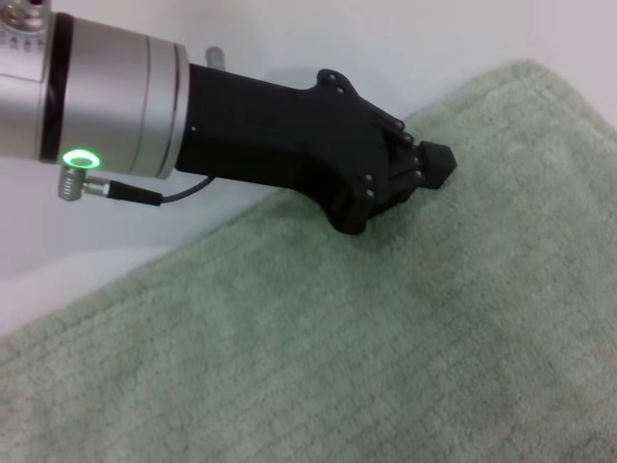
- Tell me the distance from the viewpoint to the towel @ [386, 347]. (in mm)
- 268 millimeters.
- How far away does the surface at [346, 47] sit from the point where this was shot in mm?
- 360 millimeters.
